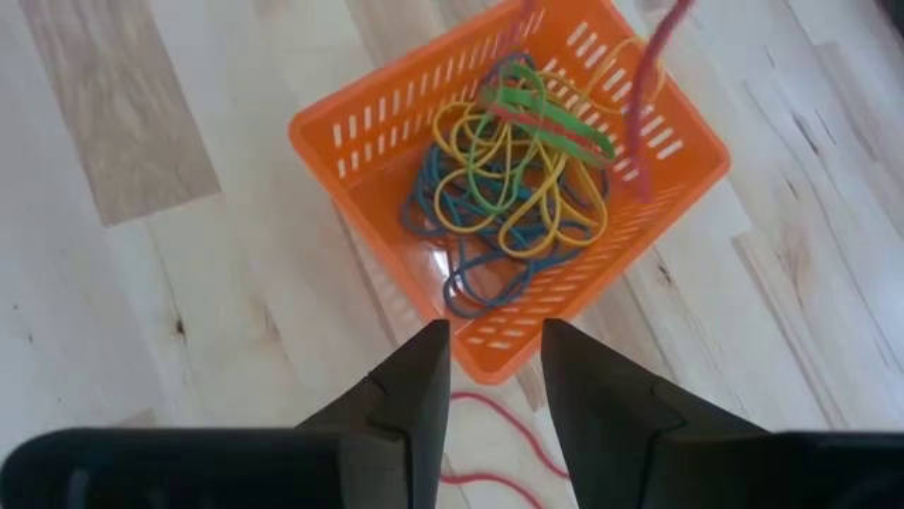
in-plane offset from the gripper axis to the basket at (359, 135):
4.9 cm left / 3.7 cm up.
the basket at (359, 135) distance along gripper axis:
9.3 cm.
